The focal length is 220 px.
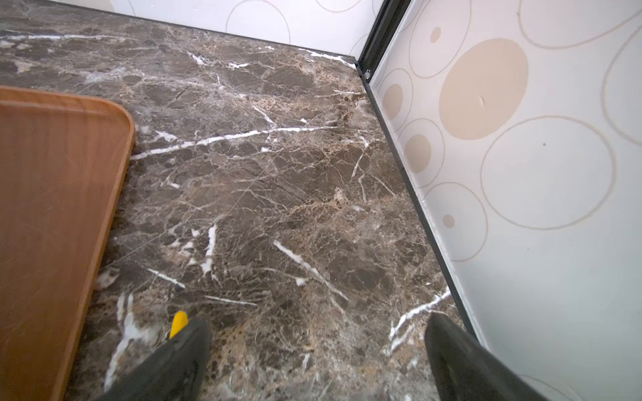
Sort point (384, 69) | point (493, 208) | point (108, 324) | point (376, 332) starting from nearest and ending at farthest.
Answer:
point (108, 324) → point (376, 332) → point (493, 208) → point (384, 69)

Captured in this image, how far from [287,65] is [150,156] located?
224 mm

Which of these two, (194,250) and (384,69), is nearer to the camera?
(194,250)

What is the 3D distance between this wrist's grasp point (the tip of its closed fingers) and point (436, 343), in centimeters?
4.6

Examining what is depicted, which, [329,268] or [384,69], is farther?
[384,69]

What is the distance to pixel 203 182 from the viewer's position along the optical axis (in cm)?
21.6

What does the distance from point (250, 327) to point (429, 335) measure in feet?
0.441

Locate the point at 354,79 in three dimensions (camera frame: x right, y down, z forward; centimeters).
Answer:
(5.7, -18.6, 37.3)

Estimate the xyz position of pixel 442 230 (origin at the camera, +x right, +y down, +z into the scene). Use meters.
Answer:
(0.177, 0.042, 0.324)

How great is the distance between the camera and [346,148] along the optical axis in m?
0.294

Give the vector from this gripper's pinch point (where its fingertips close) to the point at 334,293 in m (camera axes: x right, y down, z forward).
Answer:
(0.013, 0.030, 0.110)

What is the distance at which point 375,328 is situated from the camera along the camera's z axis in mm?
202

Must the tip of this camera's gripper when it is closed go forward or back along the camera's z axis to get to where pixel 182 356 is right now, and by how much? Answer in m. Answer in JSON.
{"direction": "back", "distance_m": 0.020}

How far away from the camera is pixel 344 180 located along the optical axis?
26.9 cm

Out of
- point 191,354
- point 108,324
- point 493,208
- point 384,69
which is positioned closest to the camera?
point 191,354

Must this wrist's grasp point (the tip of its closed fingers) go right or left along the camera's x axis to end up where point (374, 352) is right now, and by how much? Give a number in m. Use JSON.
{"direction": "right", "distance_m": 0.046}

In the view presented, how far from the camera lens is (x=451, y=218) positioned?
0.313 m

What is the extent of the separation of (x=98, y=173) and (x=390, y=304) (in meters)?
0.279

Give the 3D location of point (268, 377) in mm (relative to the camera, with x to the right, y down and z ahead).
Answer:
(-37, 122, 164)

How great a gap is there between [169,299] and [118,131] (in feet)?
0.511

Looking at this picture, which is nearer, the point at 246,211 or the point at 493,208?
the point at 246,211

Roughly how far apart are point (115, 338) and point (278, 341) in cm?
10.8

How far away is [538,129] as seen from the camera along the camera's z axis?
22.2cm

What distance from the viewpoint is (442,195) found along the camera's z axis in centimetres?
32.4

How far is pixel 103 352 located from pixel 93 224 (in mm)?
86

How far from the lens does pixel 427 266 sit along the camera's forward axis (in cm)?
24.7

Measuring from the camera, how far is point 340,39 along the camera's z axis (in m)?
0.411
